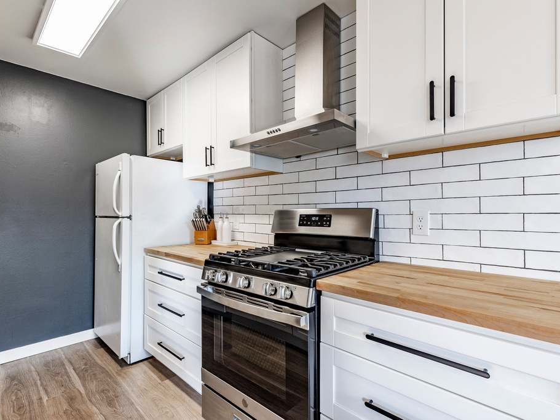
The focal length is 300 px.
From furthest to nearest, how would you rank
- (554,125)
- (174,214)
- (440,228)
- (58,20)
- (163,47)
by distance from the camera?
(174,214) → (163,47) → (58,20) → (440,228) → (554,125)

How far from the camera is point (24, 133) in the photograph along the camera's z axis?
263cm

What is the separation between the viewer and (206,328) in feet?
5.68

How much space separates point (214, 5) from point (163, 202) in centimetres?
157

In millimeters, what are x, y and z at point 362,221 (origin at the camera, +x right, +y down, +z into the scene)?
(473, 67, 1725)

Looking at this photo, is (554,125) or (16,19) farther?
(16,19)

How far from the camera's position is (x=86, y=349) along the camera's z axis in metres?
2.72

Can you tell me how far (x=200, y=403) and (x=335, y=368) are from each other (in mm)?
1205

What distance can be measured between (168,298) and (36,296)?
4.64ft

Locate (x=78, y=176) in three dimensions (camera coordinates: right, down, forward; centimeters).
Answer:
(-195, -32, 291)

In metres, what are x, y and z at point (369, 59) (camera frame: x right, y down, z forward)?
(0.43, -0.71, 1.43)

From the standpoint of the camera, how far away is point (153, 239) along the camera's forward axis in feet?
8.55

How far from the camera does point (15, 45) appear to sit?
2276 millimetres

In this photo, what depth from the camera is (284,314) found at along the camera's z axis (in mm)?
1283

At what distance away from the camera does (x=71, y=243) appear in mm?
2858

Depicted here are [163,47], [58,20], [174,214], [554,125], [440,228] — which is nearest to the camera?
[554,125]

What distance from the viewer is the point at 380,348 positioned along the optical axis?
41.9 inches

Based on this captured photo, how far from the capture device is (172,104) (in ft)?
9.48

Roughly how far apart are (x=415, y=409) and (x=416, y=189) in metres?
1.03

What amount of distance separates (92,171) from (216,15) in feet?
6.58

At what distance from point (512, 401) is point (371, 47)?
1440 mm

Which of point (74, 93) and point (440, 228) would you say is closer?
point (440, 228)

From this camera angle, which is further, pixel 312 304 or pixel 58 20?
pixel 58 20
